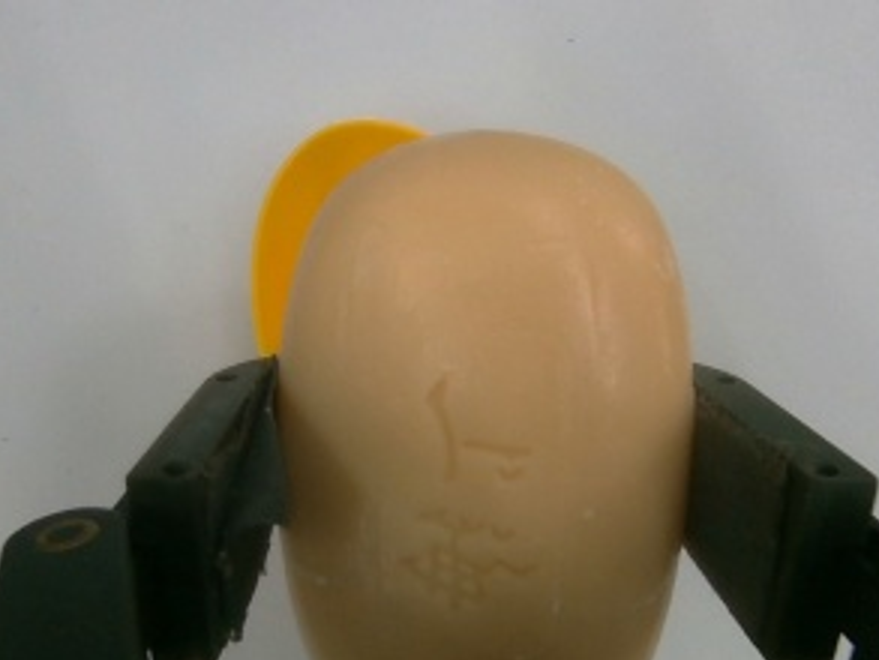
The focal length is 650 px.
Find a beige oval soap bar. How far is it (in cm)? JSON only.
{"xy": [484, 355], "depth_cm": 7.4}
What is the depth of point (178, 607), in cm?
6.6
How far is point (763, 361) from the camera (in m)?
0.213
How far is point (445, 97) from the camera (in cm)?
21.3
